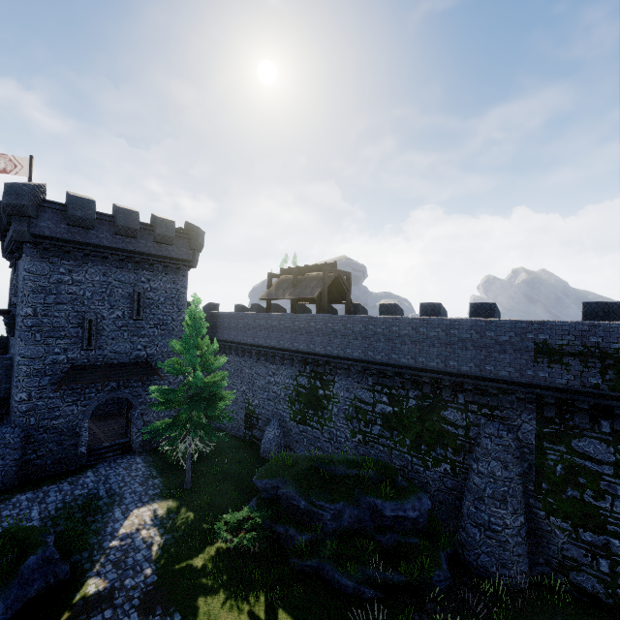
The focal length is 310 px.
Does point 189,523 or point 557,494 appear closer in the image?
point 557,494

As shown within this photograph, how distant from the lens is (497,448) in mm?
13094

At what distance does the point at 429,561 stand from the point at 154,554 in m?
10.8

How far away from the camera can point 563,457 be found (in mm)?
12141

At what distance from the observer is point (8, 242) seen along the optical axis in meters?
20.6

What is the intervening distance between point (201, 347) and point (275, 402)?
8245 millimetres

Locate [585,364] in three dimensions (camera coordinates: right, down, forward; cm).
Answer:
(1018, 202, 1145)

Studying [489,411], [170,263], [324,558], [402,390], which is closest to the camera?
[324,558]

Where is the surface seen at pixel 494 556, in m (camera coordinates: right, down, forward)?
(7.19, 9.60, 12.07)

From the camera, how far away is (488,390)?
13680mm

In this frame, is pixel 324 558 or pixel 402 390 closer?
pixel 324 558

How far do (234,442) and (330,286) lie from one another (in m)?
14.4

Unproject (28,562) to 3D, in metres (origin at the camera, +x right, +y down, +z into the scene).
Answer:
(-9.22, 8.27, 10.16)

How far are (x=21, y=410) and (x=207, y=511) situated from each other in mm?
12662

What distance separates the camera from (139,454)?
71.6 ft

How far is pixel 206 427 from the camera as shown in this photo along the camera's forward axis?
16219mm

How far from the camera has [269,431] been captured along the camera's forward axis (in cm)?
2283

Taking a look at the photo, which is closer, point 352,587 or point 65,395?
point 352,587

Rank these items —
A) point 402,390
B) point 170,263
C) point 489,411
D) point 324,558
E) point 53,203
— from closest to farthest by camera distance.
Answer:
point 324,558, point 489,411, point 402,390, point 53,203, point 170,263

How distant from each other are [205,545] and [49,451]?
12.8 meters

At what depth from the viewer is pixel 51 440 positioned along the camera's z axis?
742 inches

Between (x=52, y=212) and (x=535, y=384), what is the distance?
87.4 feet

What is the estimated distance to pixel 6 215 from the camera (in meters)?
18.7
